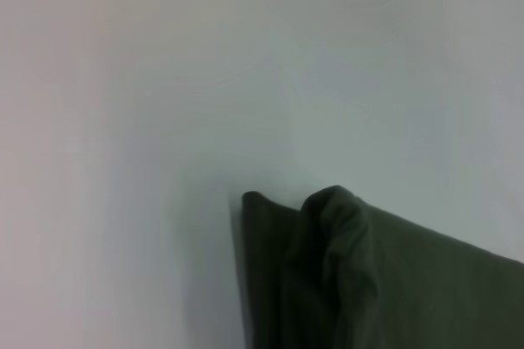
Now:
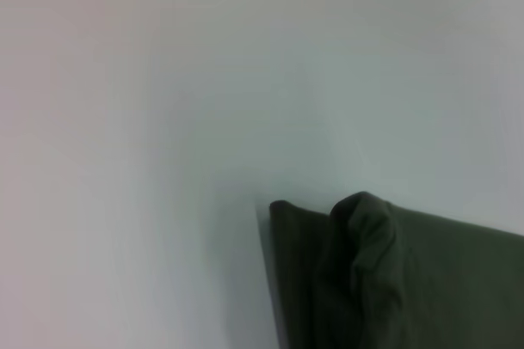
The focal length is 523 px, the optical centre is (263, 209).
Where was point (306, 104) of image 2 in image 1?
[285, 104]
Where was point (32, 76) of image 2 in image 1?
[18, 45]
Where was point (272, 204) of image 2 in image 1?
[244, 194]
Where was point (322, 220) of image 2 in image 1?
[292, 215]
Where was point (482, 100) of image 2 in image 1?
[449, 119]
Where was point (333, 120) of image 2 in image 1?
[309, 122]
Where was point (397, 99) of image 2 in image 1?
[371, 109]
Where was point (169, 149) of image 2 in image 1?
[150, 130]
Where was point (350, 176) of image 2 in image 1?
[323, 176]
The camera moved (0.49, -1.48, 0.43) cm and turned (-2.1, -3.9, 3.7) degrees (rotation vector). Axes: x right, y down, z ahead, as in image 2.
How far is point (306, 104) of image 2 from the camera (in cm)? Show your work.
In image 1: (285, 104)
Lens distortion: small
Without the rotation = (285, 104) rotated by (2.1, 3.9, -3.7) degrees = (314, 81)
Disparity in y = 81 − 104 = -23 px
Pixels from centre = 81 − 209 = -128 px
Depth = (focal length × move down − pixels from centre × move ahead) ÷ disparity = (523 × (-1.48) − (-128) × 0.43) ÷ (-23) = (-774.04 − (-55.04)) ÷ (-23) = -719 ÷ (-23) = 31.3 cm
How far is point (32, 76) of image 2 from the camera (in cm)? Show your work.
In image 1: (18, 45)
Lens distortion: small
Without the rotation = (18, 45) rotated by (2.1, 3.9, -3.7) degrees = (47, 44)
Disparity in y = 44 − 76 = -32 px
Pixels from centre = 44 − 209 = -165 px
Depth = (focal length × move down − pixels from centre × move ahead) ÷ disparity = (523 × (-1.48) − (-165) × 0.43) ÷ (-32) = (-774.04 − (-70.95)) ÷ (-32) = -703.09 ÷ (-32) = 22.0 cm
